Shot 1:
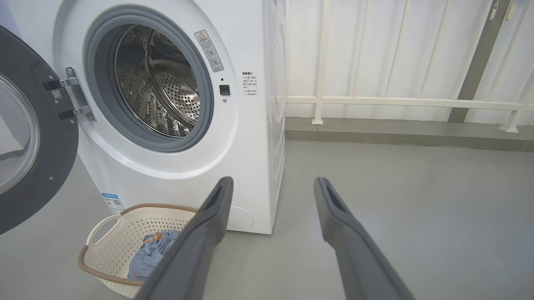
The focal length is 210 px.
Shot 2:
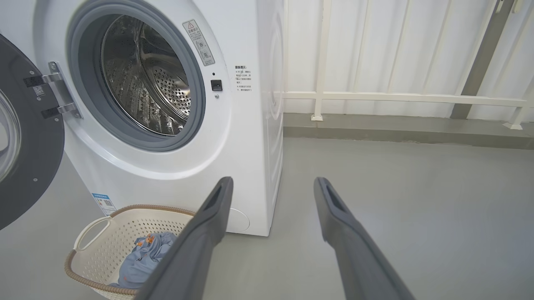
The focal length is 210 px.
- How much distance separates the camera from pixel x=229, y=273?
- Judging by eye, pixel x=229, y=273 is 52.5 cm from the camera.
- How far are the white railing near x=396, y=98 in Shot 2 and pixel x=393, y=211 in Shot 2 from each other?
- Between the white railing near x=396, y=98 in Shot 2 and pixel x=393, y=211 in Shot 2, the distance is 72.2 cm.
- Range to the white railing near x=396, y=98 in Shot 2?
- The estimated depth of the white railing near x=396, y=98 in Shot 2 from the camera is 112.6 cm.
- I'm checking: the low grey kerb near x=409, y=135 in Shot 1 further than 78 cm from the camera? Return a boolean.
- true
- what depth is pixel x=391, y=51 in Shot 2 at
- Along the camera's viewing axis, pixel x=391, y=51 in Shot 2 is 105.8 cm out.
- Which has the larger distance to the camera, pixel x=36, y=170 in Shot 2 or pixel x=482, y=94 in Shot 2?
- From the camera's viewpoint, the farther of pixel x=36, y=170 in Shot 2 and pixel x=482, y=94 in Shot 2 is pixel x=482, y=94 in Shot 2.
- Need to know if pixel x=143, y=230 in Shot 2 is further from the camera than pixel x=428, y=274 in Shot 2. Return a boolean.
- true
